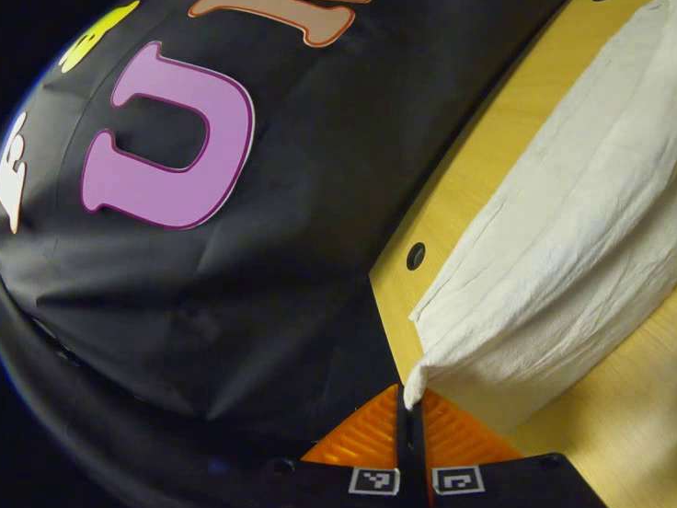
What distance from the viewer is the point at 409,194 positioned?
55.6 centimetres

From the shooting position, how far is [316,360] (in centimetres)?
63.6

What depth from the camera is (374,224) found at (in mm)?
568

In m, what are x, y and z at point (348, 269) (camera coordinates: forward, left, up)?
(0.621, -0.020, -0.036)

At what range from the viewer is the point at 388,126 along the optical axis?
451mm

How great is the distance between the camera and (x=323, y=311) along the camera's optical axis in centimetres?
63.0

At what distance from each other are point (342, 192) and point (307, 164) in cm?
8.7

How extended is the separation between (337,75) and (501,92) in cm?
32.8

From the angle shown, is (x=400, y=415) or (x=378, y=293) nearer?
(x=400, y=415)

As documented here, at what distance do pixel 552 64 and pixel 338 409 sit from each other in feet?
3.235

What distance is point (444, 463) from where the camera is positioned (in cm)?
6.4

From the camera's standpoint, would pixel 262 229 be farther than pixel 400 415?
Yes

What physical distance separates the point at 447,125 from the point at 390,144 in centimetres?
12.3

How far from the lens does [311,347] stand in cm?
62.9

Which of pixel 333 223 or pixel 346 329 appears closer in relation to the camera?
pixel 333 223

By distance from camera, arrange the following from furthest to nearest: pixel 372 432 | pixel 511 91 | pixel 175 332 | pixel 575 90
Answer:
pixel 175 332 > pixel 511 91 > pixel 575 90 > pixel 372 432

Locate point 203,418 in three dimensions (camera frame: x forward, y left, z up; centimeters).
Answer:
(53.9, 34.8, -41.7)

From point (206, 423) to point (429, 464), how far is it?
0.699m

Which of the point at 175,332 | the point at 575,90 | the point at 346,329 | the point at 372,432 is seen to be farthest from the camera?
the point at 346,329

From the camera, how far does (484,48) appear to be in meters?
0.383

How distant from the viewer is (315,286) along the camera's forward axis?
60.9 centimetres

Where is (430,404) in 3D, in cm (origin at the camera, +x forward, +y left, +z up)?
(10.2, -3.4, -7.1)

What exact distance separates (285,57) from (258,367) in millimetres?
661
